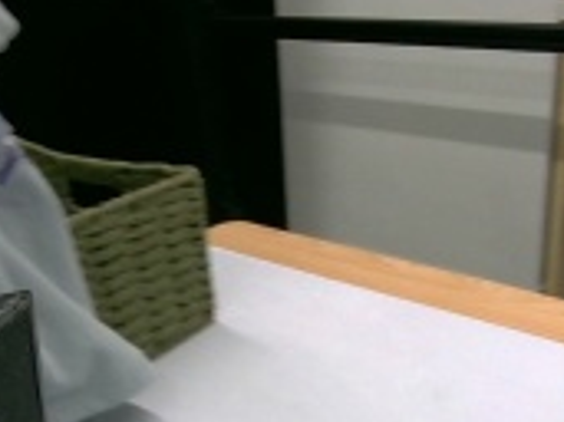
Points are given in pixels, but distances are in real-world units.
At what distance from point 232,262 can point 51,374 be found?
28.3 centimetres

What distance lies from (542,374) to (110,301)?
10.88 inches

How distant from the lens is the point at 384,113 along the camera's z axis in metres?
1.76

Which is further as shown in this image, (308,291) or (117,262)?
(308,291)

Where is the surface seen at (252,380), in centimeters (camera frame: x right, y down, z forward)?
(-1.9, 11.0, 45.8)

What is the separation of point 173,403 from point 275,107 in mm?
1290

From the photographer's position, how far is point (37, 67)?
1598mm

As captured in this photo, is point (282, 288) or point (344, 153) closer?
point (282, 288)

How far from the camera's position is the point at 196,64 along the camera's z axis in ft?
5.37

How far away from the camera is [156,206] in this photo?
1.564 ft

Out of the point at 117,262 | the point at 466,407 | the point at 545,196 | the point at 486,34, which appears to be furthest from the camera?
the point at 545,196

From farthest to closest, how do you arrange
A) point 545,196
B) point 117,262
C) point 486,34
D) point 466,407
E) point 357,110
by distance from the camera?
1. point 357,110
2. point 545,196
3. point 486,34
4. point 117,262
5. point 466,407

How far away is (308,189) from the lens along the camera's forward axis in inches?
78.14

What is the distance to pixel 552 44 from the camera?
1145mm

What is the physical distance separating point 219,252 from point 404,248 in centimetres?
124.8

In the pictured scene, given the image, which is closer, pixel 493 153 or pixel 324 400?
pixel 324 400

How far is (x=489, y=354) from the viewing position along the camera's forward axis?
46.0 cm

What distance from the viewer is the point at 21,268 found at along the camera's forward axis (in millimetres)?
353

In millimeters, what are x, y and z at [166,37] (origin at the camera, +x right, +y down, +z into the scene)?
(-257, -386, 1658)

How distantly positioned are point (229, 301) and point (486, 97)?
1.18 meters

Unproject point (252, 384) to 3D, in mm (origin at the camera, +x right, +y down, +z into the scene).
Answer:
(-19, 112, 455)

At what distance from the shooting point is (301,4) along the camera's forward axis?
180.5cm

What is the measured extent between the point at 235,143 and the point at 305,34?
37.3 centimetres
